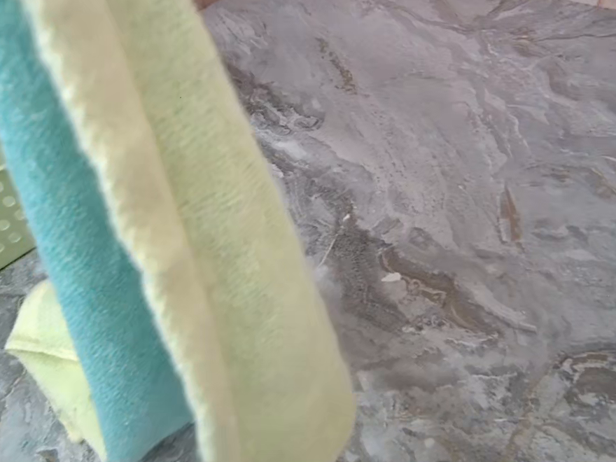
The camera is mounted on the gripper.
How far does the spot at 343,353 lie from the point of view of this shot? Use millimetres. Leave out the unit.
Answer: 292
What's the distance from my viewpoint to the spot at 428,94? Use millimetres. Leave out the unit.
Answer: 444
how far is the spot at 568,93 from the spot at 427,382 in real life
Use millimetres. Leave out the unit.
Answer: 278
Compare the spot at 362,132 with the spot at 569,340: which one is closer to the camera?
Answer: spot at 569,340
